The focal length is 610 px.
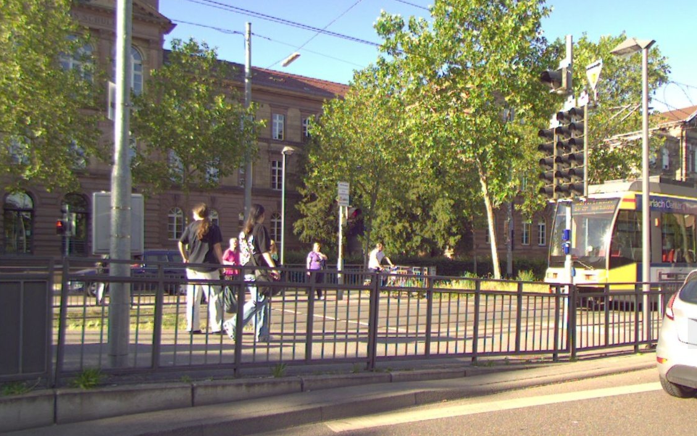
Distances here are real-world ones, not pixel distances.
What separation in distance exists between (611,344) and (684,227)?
30.5 ft

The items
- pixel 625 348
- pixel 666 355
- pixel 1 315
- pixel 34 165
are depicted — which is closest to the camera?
pixel 1 315

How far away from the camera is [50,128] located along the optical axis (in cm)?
2698

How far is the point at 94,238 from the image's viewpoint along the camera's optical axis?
5.17 meters

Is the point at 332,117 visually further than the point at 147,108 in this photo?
Yes

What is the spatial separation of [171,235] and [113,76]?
3.07m

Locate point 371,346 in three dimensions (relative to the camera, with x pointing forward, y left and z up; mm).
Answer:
(7311, -288, -1503)

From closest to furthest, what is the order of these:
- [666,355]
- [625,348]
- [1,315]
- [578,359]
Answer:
[1,315], [666,355], [578,359], [625,348]

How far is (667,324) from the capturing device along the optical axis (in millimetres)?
5664

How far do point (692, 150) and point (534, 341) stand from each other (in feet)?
243

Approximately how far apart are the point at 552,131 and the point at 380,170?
68.4 ft

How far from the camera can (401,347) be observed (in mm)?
7386

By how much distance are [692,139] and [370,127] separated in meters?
56.1

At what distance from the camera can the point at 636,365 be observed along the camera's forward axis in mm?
7380

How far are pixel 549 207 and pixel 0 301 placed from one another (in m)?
14.0

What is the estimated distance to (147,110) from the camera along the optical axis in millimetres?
26602

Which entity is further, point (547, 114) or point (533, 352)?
point (547, 114)

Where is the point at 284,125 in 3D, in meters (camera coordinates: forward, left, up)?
(57.95, 5.94, 8.30)

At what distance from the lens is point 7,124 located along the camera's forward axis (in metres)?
23.8

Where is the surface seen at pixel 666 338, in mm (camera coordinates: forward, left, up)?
(5592, -3023, -1101)

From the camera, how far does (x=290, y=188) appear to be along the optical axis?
57.9 metres

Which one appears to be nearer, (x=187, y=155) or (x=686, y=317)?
(x=686, y=317)

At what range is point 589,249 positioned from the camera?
1443 cm
